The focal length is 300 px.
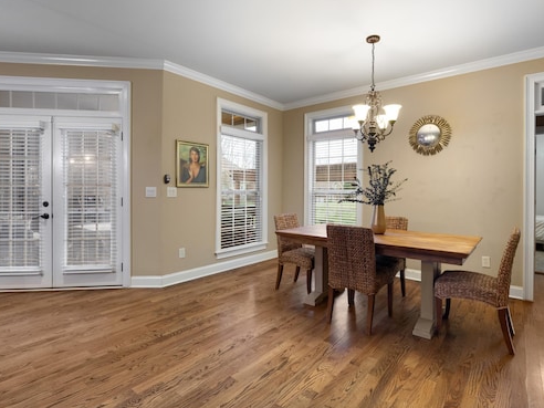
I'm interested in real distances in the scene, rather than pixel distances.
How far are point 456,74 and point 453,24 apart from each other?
1091mm

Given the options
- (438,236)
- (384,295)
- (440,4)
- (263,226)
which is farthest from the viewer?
(263,226)

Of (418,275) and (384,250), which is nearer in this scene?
(384,250)

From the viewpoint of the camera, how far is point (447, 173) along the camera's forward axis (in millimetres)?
3615

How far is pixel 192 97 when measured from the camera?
13.1 feet

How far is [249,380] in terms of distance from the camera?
76.0 inches

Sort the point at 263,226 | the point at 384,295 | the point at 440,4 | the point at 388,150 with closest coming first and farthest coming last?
the point at 440,4 → the point at 384,295 → the point at 388,150 → the point at 263,226

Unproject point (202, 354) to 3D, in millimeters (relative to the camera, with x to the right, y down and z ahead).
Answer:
(-496, 1093, 2250)

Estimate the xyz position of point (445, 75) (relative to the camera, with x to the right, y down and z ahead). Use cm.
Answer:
(218, -161, 356)

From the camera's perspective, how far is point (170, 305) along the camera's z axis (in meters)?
3.18

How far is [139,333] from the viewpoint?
259cm

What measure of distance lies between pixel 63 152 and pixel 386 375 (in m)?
4.00

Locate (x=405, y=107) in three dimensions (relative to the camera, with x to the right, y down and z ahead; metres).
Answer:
(1.82, -1.31, 3.90)

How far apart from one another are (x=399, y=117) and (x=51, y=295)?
4759mm

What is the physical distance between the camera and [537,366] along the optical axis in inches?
77.3

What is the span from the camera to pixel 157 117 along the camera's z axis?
371cm

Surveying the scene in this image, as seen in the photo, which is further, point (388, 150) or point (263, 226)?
point (263, 226)

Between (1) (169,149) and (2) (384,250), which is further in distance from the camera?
(1) (169,149)

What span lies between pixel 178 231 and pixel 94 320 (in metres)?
1.36

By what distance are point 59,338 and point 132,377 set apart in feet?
3.14

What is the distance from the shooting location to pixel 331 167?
478cm

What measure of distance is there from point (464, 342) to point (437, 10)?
2.74m

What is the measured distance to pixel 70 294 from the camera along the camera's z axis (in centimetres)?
354
